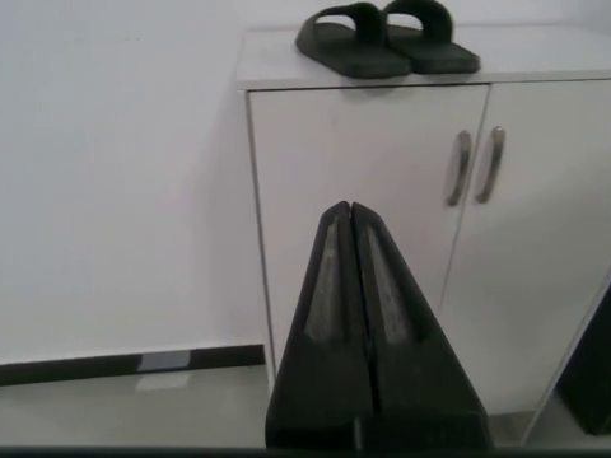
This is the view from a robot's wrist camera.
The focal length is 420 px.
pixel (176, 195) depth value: 66 cm
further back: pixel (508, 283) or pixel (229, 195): Pixel (229, 195)
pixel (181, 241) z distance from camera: 71 cm
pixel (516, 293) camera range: 54 cm
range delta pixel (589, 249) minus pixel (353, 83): 12 cm
